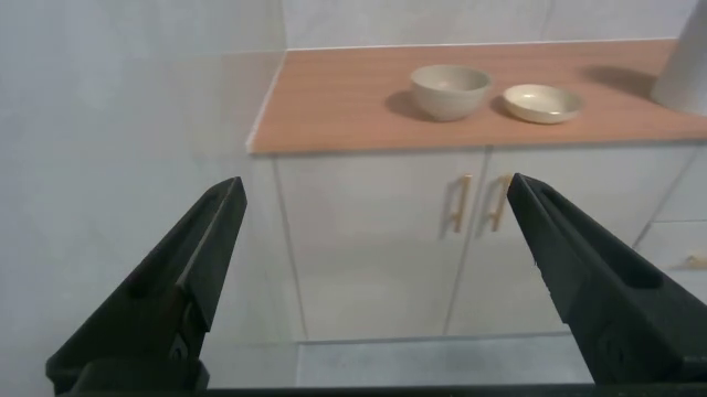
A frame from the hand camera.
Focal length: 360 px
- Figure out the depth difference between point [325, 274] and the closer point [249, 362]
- 9.5 in
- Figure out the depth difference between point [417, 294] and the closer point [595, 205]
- 6.4 in
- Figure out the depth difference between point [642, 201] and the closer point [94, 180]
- 19.6 in
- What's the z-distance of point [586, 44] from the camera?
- 42.0 in
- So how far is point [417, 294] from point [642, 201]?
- 20.7 in
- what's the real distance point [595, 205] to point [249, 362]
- 28.9 in
